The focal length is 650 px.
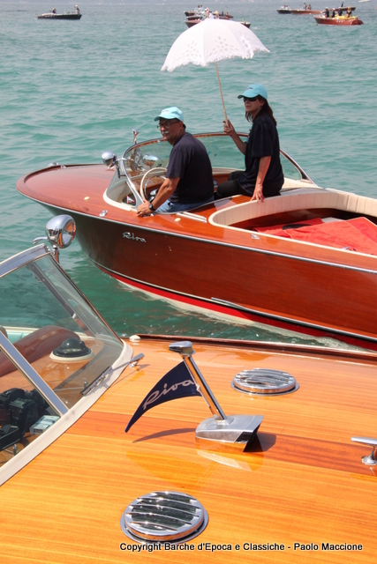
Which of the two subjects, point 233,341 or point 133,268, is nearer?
point 233,341

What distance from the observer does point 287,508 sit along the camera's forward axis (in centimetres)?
175

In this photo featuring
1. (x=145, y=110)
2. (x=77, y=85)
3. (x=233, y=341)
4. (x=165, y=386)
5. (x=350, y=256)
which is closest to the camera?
(x=165, y=386)

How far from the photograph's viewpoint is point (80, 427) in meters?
2.18

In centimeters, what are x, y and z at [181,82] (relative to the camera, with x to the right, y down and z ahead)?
(-21, -603, 1952)

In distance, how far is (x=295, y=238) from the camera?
16.7 ft

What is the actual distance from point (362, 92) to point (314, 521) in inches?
687

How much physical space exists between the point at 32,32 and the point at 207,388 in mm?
44621

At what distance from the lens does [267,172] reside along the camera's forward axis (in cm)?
546

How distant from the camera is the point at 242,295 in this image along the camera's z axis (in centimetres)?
508

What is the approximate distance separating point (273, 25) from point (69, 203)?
1836 inches

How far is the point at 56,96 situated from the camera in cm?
1722

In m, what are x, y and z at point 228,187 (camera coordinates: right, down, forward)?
(0.35, -0.83, 5.66)

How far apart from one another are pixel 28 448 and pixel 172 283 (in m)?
3.51

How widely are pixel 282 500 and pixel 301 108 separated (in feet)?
48.2

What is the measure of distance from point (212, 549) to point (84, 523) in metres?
0.35

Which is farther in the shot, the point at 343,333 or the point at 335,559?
the point at 343,333

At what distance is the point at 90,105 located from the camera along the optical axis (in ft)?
52.5

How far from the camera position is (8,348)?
7.04 ft

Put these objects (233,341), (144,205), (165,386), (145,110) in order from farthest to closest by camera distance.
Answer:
(145,110) > (144,205) > (233,341) > (165,386)

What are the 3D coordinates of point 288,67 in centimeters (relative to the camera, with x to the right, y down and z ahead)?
(347, -747, 2250)

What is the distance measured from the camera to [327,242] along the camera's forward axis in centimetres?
502

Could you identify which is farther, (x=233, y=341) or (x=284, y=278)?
(x=284, y=278)
